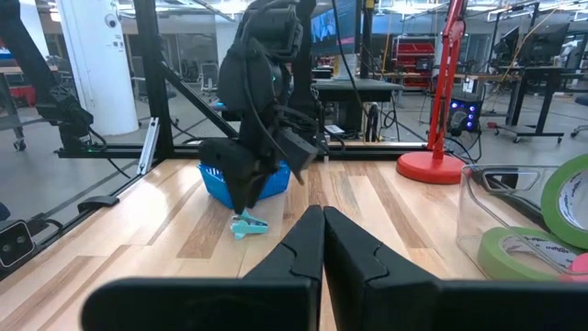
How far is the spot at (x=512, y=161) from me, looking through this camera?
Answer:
about 3.044 metres
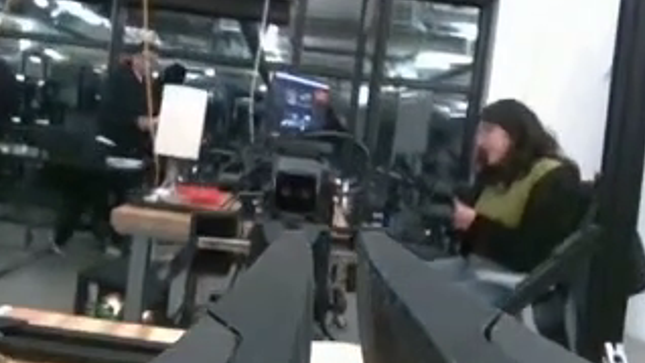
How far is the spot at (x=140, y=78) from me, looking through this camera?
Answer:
about 4.529 metres
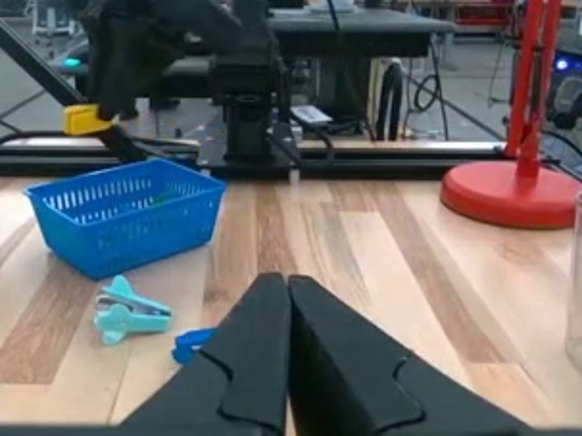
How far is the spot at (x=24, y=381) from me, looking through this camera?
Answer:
about 0.379 metres
